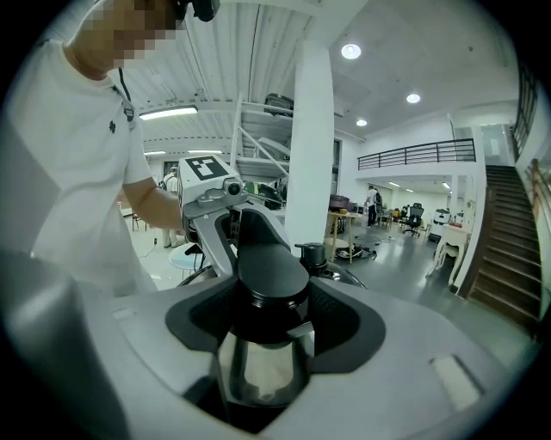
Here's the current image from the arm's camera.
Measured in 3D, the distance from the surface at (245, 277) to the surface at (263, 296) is 2.1 cm.
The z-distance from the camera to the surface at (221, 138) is 377.6 cm.
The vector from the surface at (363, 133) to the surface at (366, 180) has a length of 269.2 cm.
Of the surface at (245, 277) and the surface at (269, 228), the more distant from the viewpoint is the surface at (269, 228).
